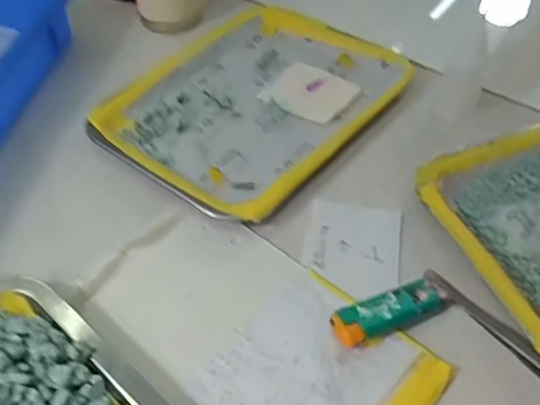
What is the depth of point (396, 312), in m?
0.357
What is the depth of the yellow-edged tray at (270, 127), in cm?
51.4
